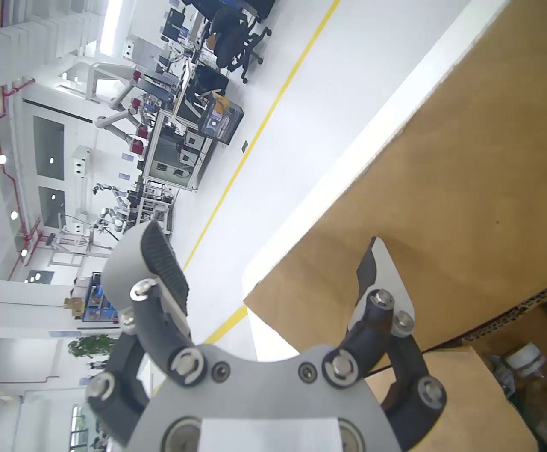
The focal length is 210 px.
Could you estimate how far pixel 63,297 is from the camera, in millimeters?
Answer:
I'd estimate 4678 millimeters.
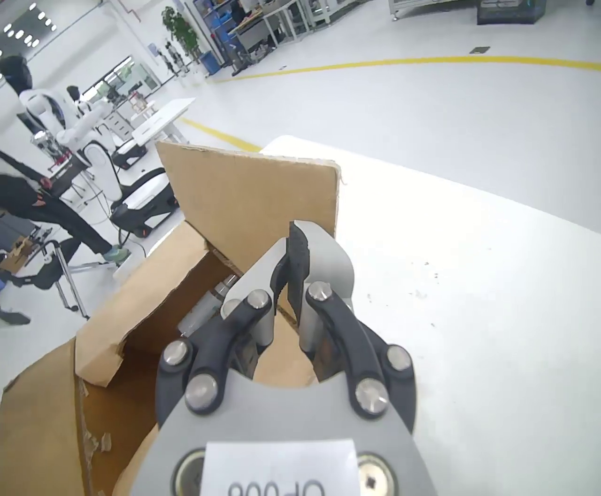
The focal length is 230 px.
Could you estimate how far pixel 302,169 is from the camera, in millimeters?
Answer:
I'd estimate 110 millimeters.
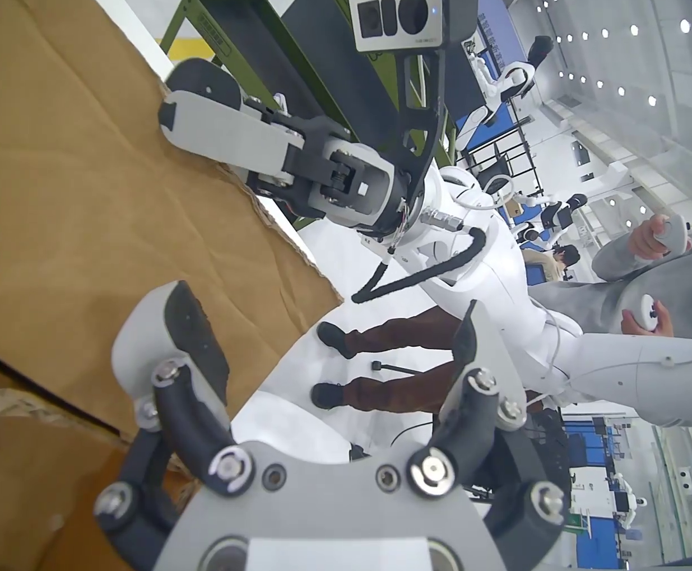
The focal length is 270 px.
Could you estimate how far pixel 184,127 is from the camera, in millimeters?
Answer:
I'd estimate 104 millimeters.
